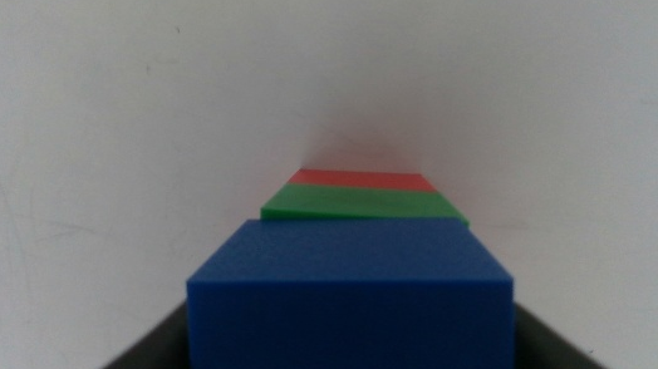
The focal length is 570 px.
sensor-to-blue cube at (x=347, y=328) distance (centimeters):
10
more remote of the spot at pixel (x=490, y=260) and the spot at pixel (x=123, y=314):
spot at pixel (x=123, y=314)
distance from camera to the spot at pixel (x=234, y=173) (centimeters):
23
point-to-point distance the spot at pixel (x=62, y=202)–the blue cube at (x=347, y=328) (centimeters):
18
